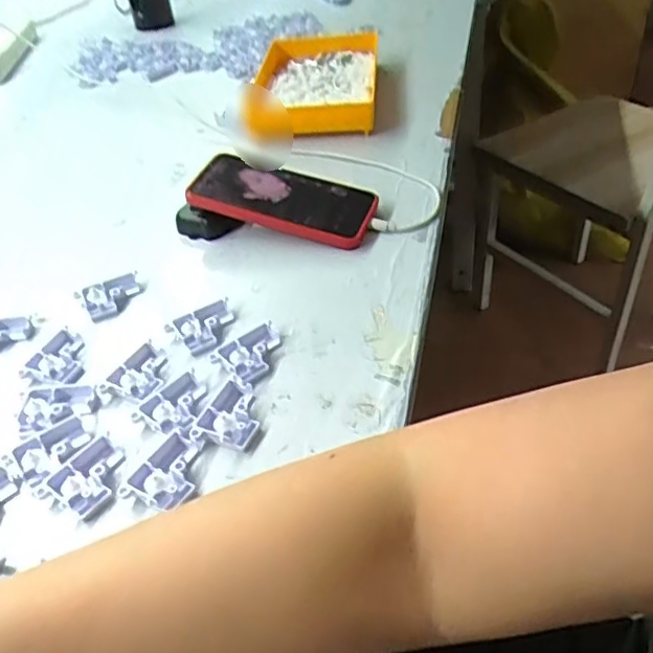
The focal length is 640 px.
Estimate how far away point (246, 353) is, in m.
0.45
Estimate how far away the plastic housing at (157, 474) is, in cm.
37.5
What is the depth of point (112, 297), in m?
0.51
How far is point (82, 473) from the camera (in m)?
0.37
